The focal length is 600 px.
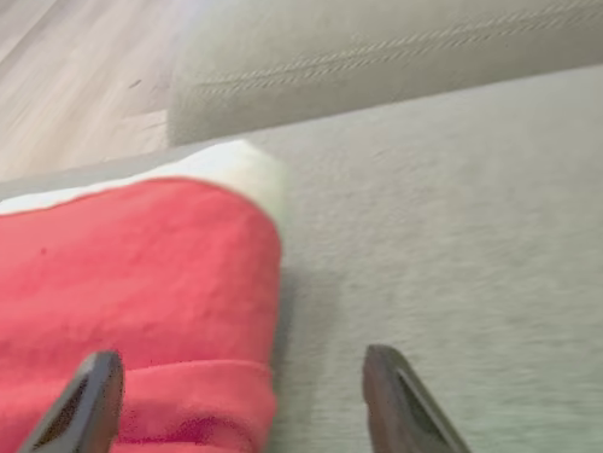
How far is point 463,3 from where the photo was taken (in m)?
0.410

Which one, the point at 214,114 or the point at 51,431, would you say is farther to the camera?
the point at 214,114

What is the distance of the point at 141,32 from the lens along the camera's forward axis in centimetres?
157.2

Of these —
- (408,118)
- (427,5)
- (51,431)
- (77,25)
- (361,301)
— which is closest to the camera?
(51,431)

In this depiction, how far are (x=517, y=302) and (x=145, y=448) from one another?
0.350 feet

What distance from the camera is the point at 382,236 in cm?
20.3

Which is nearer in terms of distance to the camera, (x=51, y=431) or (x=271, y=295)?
(x=51, y=431)

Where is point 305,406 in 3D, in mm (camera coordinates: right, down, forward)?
(1, 48, 154)

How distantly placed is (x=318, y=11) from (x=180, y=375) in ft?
1.207

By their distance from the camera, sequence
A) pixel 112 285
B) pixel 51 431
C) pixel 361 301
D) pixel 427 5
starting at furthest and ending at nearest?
pixel 427 5, pixel 361 301, pixel 112 285, pixel 51 431

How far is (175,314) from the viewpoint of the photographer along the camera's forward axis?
0.451 ft

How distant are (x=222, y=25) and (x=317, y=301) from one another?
13.74 inches

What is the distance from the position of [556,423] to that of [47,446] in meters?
0.112

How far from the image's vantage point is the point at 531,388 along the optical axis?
0.145m

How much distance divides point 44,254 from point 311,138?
0.153 metres

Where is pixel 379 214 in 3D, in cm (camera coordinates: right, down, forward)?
(2.7, -0.4, 21.4)

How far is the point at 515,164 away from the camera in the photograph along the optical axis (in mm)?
221

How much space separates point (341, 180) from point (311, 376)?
3.84 inches

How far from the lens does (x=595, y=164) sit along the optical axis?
21.0cm

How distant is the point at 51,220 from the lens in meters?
0.167

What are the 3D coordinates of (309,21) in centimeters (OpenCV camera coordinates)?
(0.4, -14.1, 44.3)

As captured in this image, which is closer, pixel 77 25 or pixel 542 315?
pixel 542 315

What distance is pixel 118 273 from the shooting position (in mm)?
147
